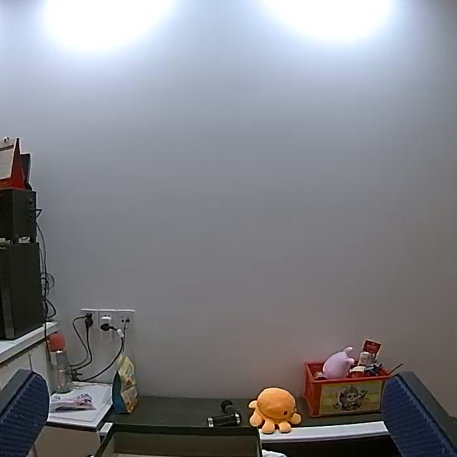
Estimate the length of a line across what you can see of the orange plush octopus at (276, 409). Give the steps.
True span ≈ 15.7 cm
Edge pixels: (252, 412), (295, 408)
Span in the image = √((295 - 252)² + (412 - 408)²) = 43 px
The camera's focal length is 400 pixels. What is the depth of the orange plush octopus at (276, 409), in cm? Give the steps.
Depth = focal length × true span / span in the image = 400 × 15.7 / 43 = 146.0 cm
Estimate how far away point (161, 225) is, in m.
1.629
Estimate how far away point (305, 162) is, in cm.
157.5
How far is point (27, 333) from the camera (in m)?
1.460
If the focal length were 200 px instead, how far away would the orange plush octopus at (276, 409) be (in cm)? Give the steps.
Depth = focal length × true span / span in the image = 200 × 15.7 / 43 = 73.0 cm
